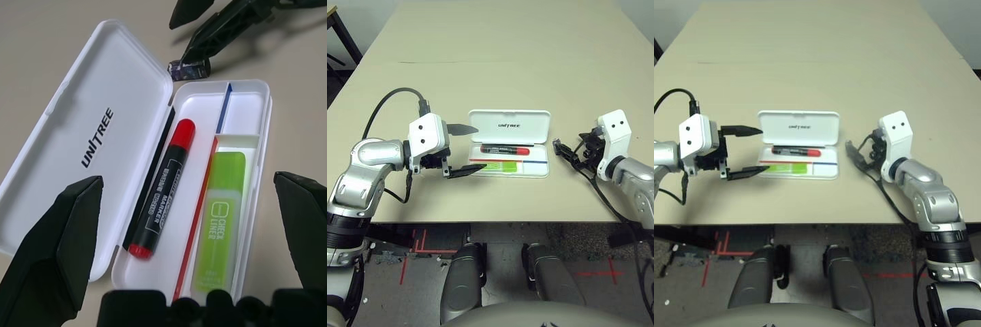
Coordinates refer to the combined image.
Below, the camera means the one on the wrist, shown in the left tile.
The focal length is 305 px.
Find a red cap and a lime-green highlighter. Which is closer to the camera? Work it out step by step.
Red cap: pixel (183, 133), depth ≈ 25.8 cm
Lime-green highlighter: pixel (220, 219), depth ≈ 20.7 cm
Comparison: 20.7 < 25.8
Closer: lime-green highlighter
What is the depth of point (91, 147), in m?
0.223
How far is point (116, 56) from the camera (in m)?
0.253
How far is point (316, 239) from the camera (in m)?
0.091
